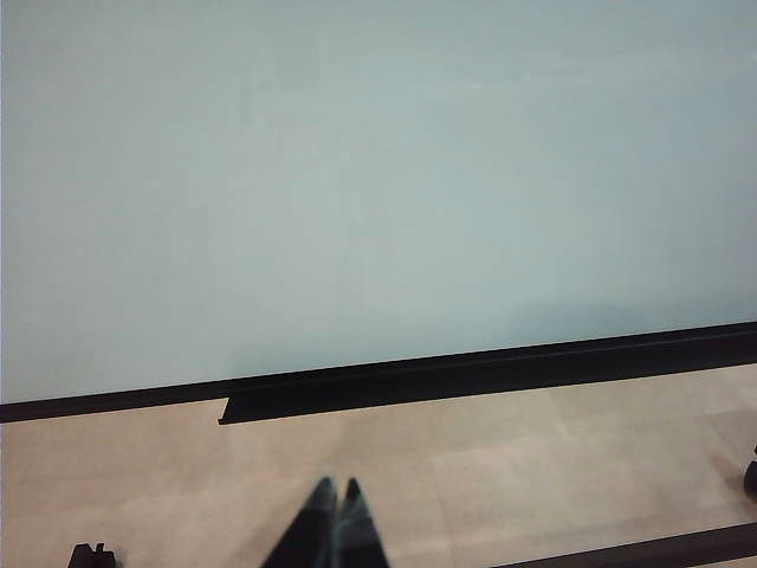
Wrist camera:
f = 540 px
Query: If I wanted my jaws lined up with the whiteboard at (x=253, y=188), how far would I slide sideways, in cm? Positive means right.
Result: -6.6
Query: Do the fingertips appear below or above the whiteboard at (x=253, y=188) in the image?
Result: below
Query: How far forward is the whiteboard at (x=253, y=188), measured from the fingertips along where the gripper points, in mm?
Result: 215
